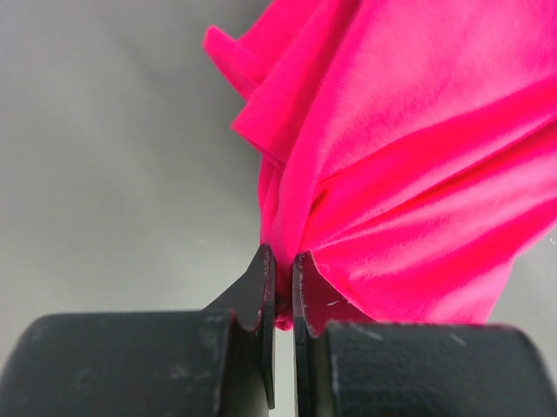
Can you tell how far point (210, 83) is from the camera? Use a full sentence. The image puts point (210, 83) at a depth of 21.7 centimetres.
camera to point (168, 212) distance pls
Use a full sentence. From the viewpoint of this photo, point (168, 212) is 22.8 centimetres away.
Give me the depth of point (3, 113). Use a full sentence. Point (3, 113) is at a depth of 19.5 centimetres.
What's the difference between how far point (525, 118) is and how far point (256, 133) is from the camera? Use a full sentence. Along the optical axis, point (525, 118) is offset behind point (256, 133) by 3.5 centimetres.
